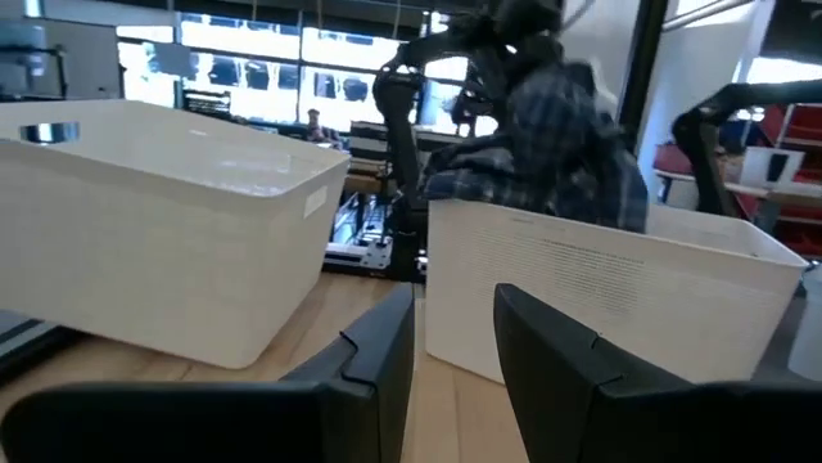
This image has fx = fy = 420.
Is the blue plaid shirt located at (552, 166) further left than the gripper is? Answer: No.
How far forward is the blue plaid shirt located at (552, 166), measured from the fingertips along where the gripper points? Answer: Still 13.6 inches.
